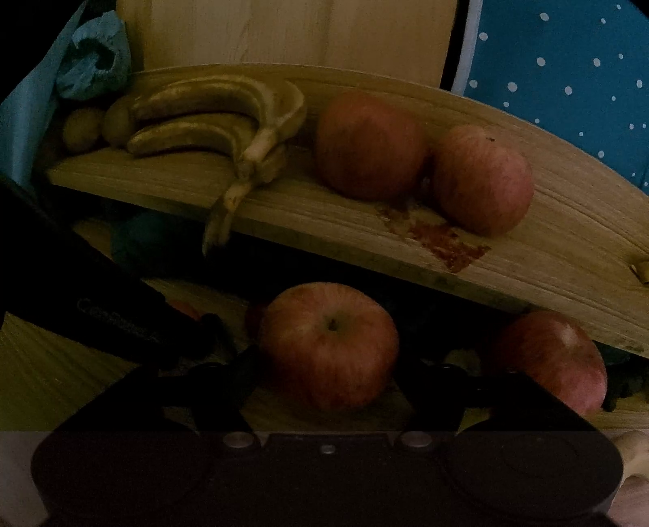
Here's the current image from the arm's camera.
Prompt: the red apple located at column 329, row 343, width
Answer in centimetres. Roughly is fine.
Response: 6

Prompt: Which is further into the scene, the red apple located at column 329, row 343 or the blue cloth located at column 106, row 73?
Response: blue cloth

